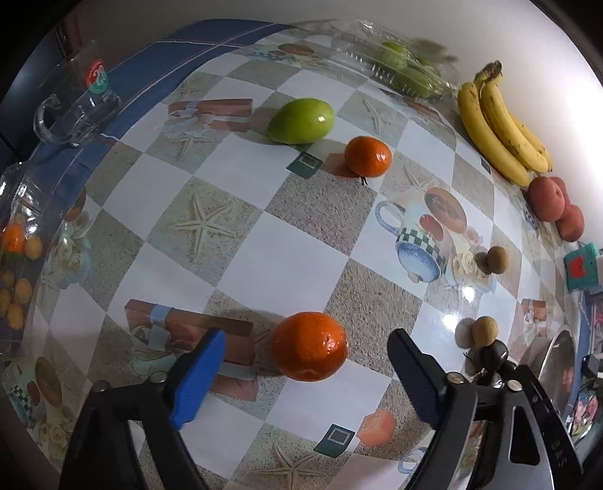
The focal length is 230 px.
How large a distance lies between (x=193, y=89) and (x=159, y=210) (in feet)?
0.513

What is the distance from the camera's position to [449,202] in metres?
0.183

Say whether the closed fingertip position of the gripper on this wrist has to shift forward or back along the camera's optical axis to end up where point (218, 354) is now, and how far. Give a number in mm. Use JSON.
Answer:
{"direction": "back", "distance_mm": 35}

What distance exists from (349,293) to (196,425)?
137 mm

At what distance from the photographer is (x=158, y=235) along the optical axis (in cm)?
14.0

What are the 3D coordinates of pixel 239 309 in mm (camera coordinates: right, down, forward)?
(-41, 27, 137)

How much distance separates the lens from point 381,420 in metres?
0.130

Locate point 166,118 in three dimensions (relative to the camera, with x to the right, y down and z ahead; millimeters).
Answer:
(-137, -146, 165)

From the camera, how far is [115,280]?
0.413ft

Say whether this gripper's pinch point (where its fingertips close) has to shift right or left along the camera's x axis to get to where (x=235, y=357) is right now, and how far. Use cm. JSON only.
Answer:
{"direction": "left", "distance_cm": 4.2}

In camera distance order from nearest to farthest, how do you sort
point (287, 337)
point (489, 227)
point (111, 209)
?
point (287, 337) < point (111, 209) < point (489, 227)

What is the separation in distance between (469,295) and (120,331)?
10.92 inches

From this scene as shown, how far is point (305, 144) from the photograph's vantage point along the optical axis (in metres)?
0.174

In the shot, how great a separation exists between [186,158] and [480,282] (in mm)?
280

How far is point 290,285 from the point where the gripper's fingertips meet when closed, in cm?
2.8

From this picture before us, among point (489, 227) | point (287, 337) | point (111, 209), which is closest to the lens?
point (287, 337)

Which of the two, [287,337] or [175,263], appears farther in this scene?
[175,263]

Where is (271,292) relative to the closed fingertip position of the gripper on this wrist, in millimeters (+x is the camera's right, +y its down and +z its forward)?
(-21, -18, 12)

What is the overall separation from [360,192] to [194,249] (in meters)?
0.128

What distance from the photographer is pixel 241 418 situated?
11.9 cm

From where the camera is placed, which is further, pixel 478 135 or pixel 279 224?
pixel 478 135

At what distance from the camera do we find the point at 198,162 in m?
0.157

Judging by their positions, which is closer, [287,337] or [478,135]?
[287,337]

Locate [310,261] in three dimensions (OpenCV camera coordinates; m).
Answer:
(0.003, -0.003, 0.151)

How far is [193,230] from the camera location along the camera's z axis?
144 mm

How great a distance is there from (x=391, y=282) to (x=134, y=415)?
16.6cm

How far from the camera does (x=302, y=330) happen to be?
0.349ft
